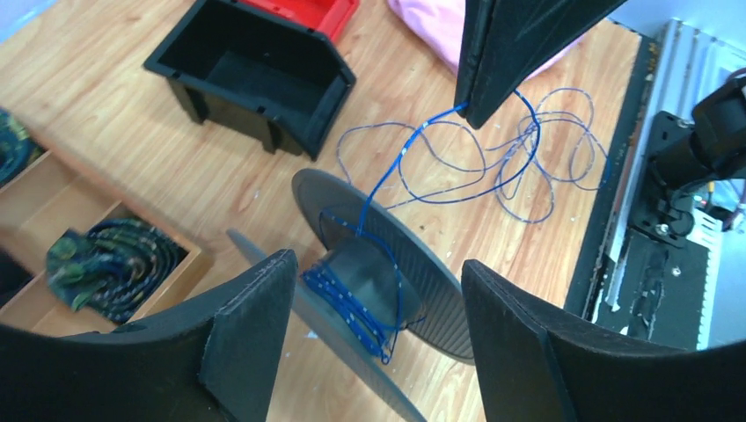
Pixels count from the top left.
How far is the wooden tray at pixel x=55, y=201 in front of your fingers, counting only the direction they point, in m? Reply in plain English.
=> To be level with the wooden tray, the gripper must still advance 0.163 m.
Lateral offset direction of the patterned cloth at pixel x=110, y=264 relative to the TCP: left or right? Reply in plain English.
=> In the photo, the patterned cloth at pixel x=110, y=264 is found to the left of the gripper.
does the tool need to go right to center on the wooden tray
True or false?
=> False
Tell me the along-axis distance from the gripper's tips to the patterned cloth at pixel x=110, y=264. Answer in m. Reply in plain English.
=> Depth-wise, along the approach, the patterned cloth at pixel x=110, y=264 lies in front of the fingers by 0.080 m.
